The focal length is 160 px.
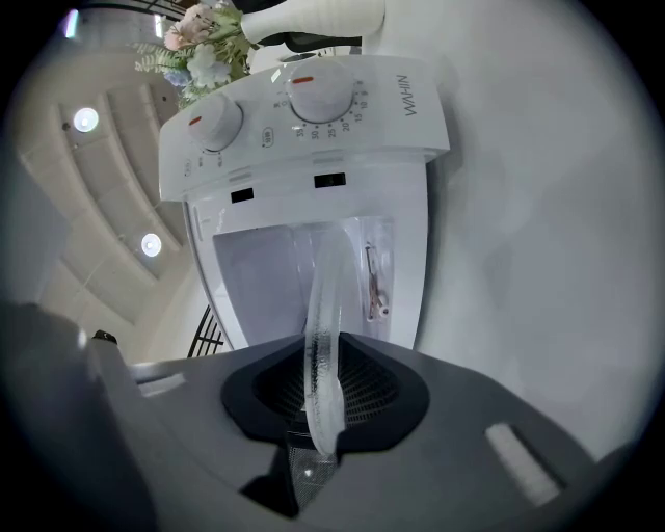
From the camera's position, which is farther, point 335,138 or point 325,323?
point 325,323

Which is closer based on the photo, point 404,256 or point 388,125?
point 388,125

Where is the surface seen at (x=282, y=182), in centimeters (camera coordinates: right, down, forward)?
(-4.1, -6.5, 11.7)

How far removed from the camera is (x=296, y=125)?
0.253 ft

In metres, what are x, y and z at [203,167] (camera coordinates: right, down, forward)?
(-0.096, -0.070, 0.086)

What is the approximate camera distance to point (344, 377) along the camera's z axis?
0.304 feet

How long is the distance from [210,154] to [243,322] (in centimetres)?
17.6

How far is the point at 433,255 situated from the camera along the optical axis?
0.142 meters

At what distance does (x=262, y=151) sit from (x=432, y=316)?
21.1cm

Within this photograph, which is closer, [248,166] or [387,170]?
[248,166]

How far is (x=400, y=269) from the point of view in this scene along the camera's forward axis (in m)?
0.135

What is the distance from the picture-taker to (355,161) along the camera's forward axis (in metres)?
0.105

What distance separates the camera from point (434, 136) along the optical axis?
0.074 metres

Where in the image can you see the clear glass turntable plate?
(323, 334)

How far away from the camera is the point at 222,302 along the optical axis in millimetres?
155

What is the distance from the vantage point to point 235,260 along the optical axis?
0.164 m

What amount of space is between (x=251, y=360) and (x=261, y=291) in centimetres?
15.8

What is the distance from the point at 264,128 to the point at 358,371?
0.161 m
